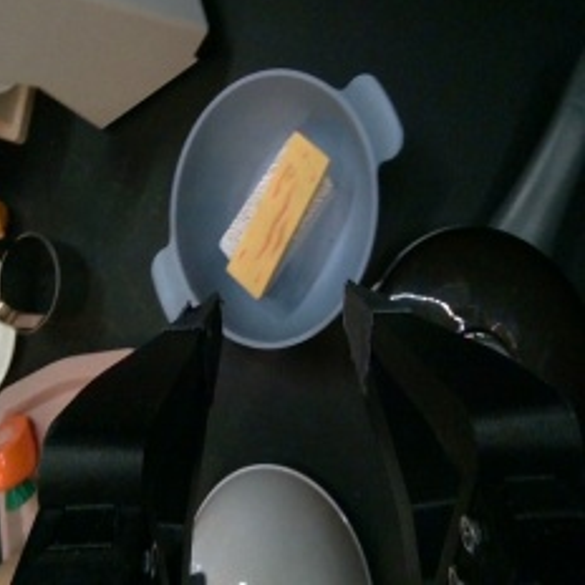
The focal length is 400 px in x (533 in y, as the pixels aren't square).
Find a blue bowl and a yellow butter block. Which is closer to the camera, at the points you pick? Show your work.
Blue bowl: at (213, 180), depth ≈ 26.0 cm
Yellow butter block: at (281, 213), depth ≈ 23.5 cm
Compare the depths: 23.5 < 26.0
Closer: yellow butter block
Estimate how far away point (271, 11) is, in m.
0.28
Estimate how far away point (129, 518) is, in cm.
7.5
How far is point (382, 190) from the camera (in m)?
0.26
